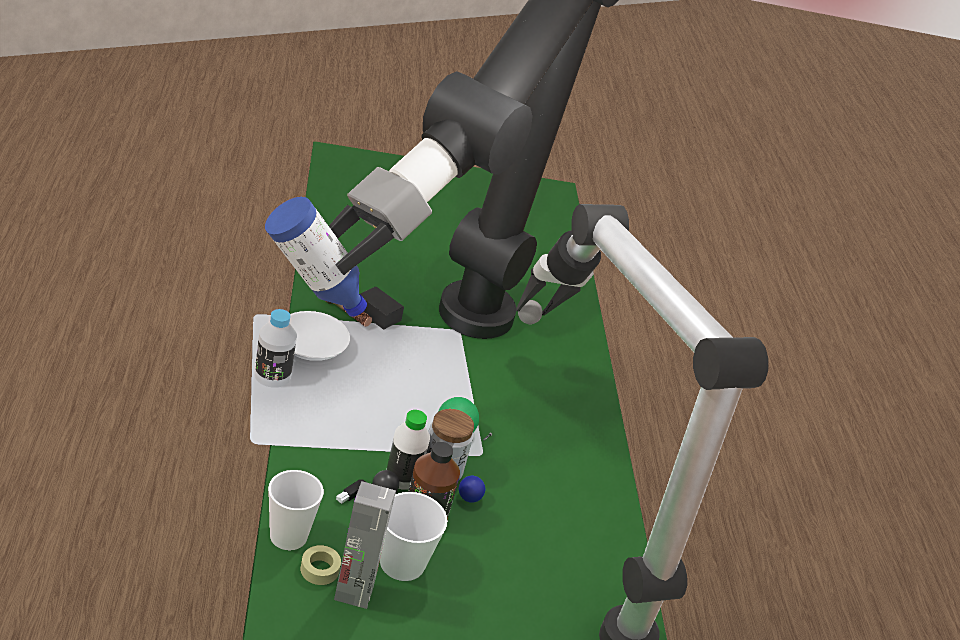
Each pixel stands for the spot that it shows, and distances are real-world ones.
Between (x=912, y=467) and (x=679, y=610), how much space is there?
101.2cm

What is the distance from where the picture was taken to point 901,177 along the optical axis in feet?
15.955

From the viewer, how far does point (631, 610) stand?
1553mm

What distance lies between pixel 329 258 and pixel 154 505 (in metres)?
1.374

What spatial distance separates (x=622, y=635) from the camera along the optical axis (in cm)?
157.8

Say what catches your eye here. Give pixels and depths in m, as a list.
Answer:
- cup (413, 525): 1.647 m

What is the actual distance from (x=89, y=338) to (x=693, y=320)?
2106mm

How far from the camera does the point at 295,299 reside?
2.061m

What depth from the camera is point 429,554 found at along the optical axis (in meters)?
1.593

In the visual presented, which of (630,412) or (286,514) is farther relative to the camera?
(630,412)

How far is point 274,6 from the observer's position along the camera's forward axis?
182.37 inches

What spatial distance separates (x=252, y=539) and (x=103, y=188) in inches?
57.72

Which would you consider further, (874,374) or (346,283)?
(874,374)

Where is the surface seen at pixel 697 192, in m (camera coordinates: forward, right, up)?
(4.397, 0.812, 0.476)

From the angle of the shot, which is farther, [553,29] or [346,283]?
[553,29]

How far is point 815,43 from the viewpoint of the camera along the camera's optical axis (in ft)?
19.276

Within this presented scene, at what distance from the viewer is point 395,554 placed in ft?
5.184

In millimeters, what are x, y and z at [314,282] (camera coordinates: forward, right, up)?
(1548, -218, 49)
